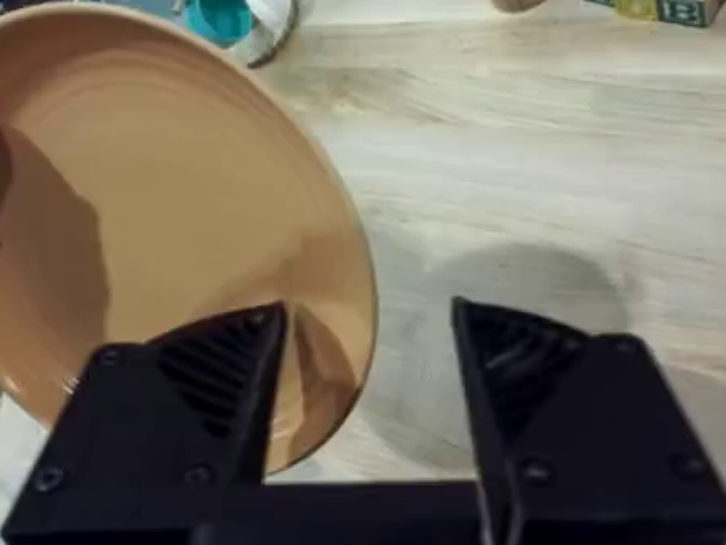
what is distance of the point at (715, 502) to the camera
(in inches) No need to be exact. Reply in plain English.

It's roughly 4 inches from the lens.

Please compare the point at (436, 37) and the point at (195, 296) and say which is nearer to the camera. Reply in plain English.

The point at (195, 296) sits closer.

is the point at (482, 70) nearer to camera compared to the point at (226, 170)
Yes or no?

No

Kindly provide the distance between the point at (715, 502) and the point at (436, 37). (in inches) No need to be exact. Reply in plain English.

I get 19 inches.

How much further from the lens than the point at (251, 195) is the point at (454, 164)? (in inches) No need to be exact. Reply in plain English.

Estimated 11 inches.

